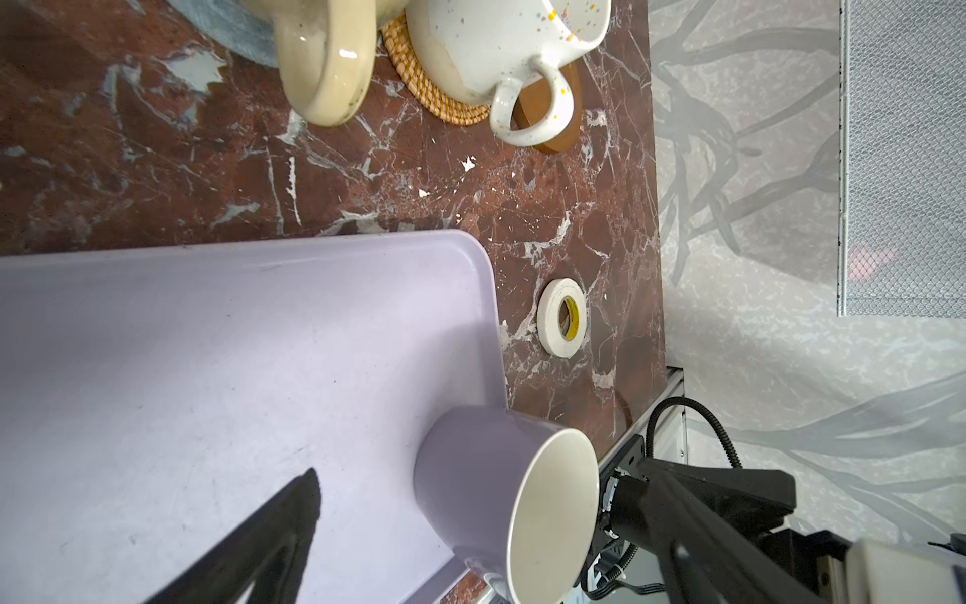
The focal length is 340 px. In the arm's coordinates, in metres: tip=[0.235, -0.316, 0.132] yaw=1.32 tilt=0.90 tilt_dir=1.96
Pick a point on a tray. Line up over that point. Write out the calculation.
Tray: at (209, 340)
Going straight down, the gripper lands at: (315, 408)
Gap right in the picture ≈ -0.044 m
Gap up in the picture ≈ 0.035 m
Picture right, in the arm's axes = (cos(yaw), sin(yaw)) = (cos(1.32), sin(1.32)) = (0.248, 0.969)
Picture up, in the arm's axes = (-sin(yaw), cos(yaw)) = (-0.969, 0.248)
Move = gap right * picture right + gap up * picture up = -0.044 * (0.248, 0.969) + 0.035 * (-0.969, 0.248) = (-0.045, -0.034) m
New position = tip + move = (0.235, -0.316) + (-0.045, -0.034) = (0.190, -0.350) m
Distance to move = sqrt((-0.045)^2 + (-0.034)^2) = 0.056 m
Already lined up (within 0.02 m)? 0.056 >= 0.02, so no
